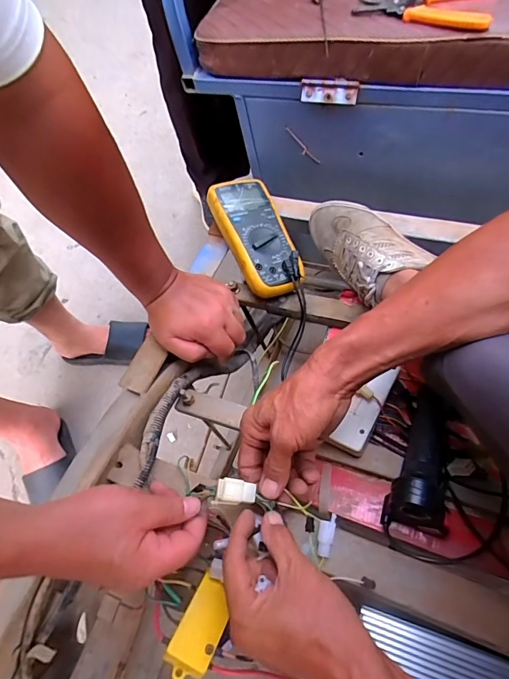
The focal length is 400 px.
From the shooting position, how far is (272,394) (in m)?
0.37

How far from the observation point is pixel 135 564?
315mm

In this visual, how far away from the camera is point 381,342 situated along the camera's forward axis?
329 mm

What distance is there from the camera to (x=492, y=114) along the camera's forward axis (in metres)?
0.45

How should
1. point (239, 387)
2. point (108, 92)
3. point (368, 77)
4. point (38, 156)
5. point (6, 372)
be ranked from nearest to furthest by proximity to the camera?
point (38, 156) < point (368, 77) < point (239, 387) < point (6, 372) < point (108, 92)

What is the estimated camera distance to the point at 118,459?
459mm

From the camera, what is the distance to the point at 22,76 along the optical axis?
0.923 ft

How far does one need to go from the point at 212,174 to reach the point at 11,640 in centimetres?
100.4

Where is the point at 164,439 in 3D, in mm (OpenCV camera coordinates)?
(-198, 228, 930)

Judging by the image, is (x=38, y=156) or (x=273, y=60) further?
(x=273, y=60)

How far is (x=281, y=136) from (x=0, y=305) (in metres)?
0.57

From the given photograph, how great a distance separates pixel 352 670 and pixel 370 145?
56.8cm

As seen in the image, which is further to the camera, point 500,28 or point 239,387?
point 239,387

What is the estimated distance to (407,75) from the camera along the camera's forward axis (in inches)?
17.82

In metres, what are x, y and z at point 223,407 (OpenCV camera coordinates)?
(-0.035, 0.084, 0.503)

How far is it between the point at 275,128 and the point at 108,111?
1212mm

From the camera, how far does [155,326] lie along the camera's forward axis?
49.2 cm

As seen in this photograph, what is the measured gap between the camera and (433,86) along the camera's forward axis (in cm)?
44.9

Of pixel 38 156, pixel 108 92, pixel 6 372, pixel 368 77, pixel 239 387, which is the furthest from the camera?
pixel 108 92

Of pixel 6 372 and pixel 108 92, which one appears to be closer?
pixel 6 372

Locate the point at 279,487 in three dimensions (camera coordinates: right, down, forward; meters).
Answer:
(0.025, 0.136, 0.366)

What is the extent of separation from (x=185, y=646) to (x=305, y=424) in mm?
207

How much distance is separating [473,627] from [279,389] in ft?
0.82
